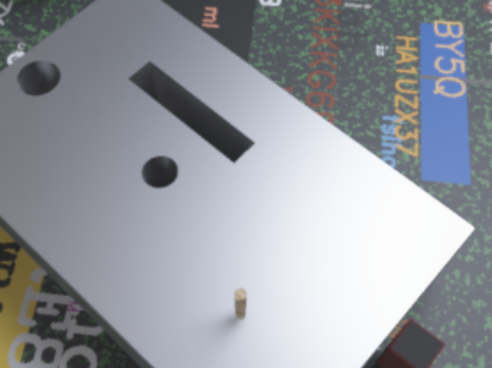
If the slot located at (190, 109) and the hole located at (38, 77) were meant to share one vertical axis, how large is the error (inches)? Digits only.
2.9
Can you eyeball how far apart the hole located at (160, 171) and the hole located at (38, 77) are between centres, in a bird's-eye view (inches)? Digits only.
3.0
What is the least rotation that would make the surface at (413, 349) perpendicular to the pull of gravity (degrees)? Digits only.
0
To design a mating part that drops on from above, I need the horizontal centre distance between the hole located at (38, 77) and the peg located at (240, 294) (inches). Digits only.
5.7
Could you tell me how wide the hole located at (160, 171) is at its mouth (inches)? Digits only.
0.6
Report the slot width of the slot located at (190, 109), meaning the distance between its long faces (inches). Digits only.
0.5
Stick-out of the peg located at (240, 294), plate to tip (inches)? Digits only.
1.0
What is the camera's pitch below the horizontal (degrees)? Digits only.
63
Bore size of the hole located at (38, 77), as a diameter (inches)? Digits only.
0.8
